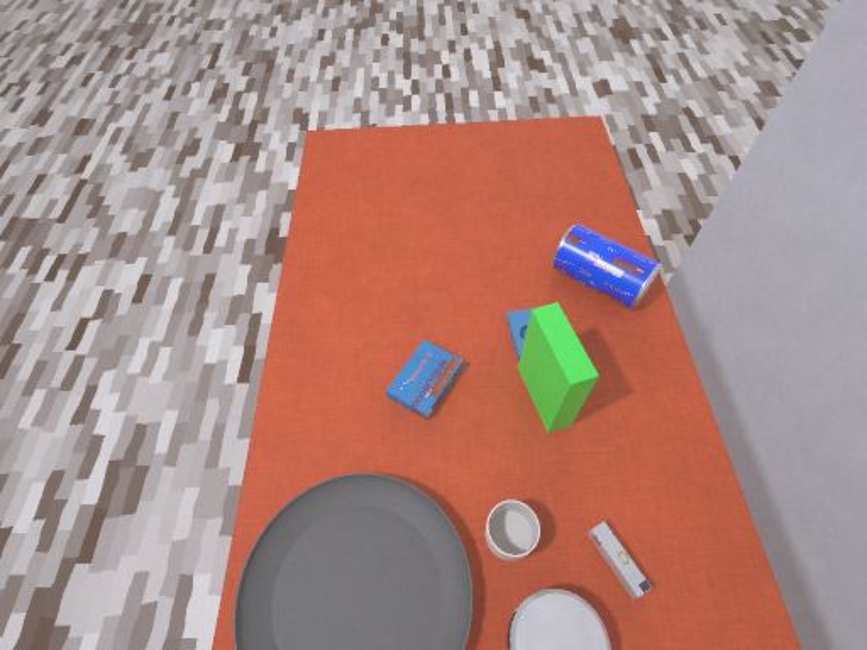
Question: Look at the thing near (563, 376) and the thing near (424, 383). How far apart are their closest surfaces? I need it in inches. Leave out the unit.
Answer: 2.6

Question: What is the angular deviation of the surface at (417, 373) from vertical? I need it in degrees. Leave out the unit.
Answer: 90

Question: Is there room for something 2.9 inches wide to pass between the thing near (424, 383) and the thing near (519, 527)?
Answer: Yes.

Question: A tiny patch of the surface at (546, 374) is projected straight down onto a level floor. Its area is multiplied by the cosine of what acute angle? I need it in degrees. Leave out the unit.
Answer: 90

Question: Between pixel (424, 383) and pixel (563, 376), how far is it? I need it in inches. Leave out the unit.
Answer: 6.8

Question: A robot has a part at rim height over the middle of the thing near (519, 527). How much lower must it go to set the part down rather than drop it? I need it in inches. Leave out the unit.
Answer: 1.3

